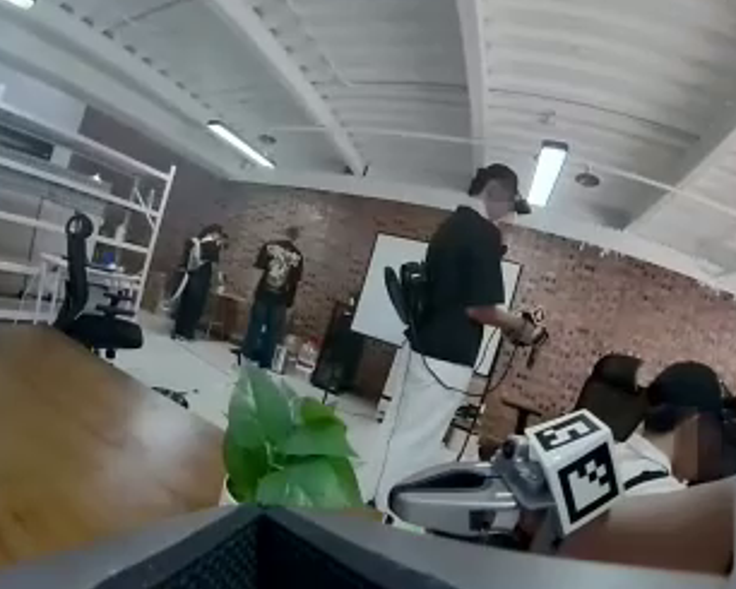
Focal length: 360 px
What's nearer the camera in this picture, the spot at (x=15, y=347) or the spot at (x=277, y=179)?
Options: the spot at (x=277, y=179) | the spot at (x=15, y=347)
the spot at (x=15, y=347)

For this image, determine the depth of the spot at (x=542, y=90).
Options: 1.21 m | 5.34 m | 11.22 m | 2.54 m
2.54 m

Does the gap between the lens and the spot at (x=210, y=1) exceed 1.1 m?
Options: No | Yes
Yes

